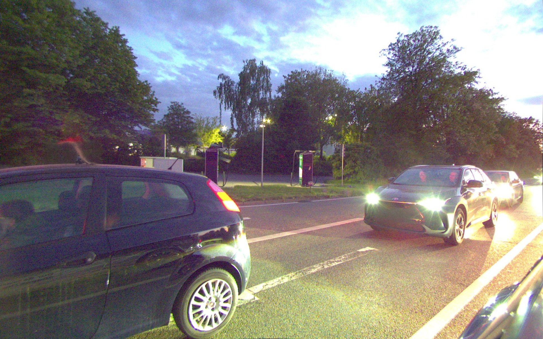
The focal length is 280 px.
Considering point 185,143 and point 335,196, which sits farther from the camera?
point 185,143

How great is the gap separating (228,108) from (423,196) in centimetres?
3349

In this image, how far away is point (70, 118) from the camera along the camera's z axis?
55.9ft

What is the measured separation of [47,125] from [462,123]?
41834mm

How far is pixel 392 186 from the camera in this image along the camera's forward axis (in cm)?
659

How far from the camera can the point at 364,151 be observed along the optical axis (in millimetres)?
25602

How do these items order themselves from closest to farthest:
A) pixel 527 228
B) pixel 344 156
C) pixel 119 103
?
1. pixel 527 228
2. pixel 119 103
3. pixel 344 156

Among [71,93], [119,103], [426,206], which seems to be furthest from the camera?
[119,103]

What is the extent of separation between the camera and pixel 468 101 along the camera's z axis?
35.5 m

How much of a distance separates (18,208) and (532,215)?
12385 mm

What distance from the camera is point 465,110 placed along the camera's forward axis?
1392 inches

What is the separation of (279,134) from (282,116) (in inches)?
116

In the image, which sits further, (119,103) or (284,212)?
(119,103)

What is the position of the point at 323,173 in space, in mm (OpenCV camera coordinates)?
(7797, 1015, 39204)

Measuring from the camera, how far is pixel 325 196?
44.8 ft

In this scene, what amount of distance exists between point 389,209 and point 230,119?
31.8m

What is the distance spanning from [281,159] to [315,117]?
8.06 meters

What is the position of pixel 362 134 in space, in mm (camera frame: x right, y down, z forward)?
(18719, -6058, 55407)

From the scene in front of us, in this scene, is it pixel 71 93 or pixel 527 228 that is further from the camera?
pixel 71 93

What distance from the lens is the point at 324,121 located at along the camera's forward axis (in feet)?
133

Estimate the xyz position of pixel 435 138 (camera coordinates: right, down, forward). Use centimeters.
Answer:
(1851, -295, 3107)

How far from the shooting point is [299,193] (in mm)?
14658

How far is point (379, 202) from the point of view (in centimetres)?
609
